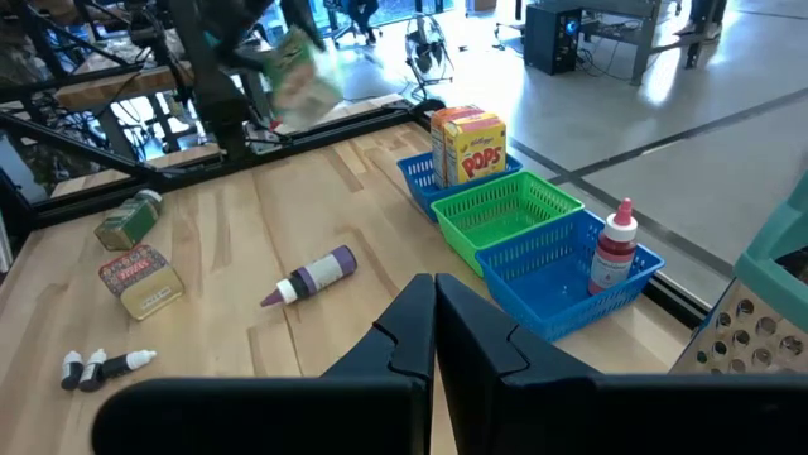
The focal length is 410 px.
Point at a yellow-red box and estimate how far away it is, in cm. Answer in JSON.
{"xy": [470, 147], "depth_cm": 53.2}
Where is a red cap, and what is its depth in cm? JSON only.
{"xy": [624, 212], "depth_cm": 37.6}
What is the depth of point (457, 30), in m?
4.462
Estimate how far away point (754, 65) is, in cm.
302.2
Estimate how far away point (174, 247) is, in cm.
60.7
